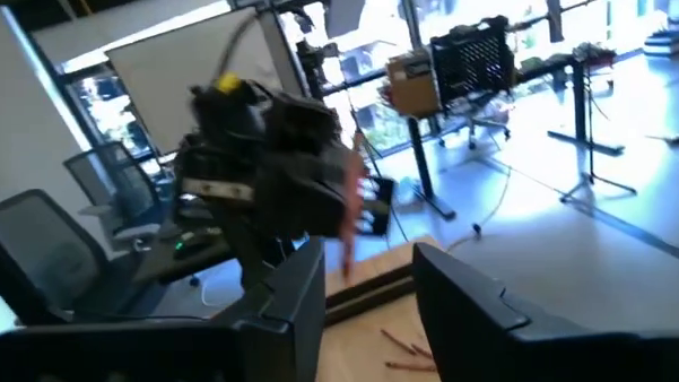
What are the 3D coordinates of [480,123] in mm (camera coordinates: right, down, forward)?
(1460, -694, 3761)

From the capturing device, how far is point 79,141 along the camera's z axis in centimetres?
315.4

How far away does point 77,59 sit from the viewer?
3161 mm

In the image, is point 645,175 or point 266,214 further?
point 645,175

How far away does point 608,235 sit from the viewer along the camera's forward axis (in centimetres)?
196.1

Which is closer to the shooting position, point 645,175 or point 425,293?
point 425,293

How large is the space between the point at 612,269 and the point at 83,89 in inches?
159.84

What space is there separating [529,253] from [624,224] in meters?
0.55

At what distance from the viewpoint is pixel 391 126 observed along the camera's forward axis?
12.720 ft

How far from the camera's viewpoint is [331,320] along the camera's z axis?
76.5 cm

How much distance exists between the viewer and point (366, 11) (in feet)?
11.71

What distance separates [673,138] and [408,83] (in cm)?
203.5

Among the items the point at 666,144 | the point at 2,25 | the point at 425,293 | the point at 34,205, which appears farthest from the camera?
the point at 2,25

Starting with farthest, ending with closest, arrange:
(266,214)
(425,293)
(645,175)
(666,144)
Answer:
1. (666,144)
2. (645,175)
3. (266,214)
4. (425,293)

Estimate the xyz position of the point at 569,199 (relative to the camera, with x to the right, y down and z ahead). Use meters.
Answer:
(1.506, 0.055, 2.358)

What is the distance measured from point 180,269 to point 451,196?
226.9 centimetres

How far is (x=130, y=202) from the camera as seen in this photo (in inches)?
110.89

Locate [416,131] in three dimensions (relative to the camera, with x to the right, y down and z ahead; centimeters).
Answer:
(56.8, -43.7, 269.6)

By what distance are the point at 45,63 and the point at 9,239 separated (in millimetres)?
2198

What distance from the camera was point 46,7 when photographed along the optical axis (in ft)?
9.87

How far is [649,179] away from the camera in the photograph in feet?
7.52

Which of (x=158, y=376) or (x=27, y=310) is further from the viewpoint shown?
(x=27, y=310)

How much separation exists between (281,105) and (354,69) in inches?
143.00
